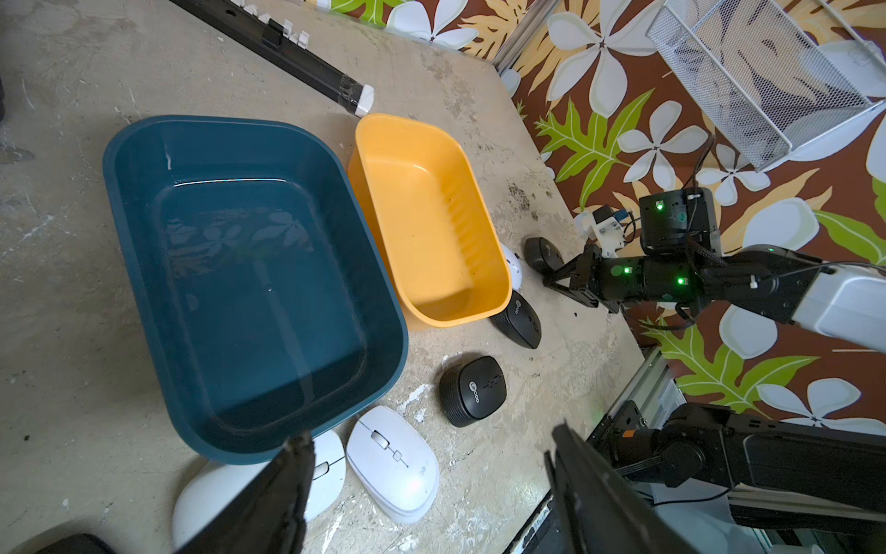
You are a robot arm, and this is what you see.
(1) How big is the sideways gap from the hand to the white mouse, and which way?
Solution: left 4.2 cm
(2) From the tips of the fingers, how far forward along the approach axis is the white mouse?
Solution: 10.5 cm
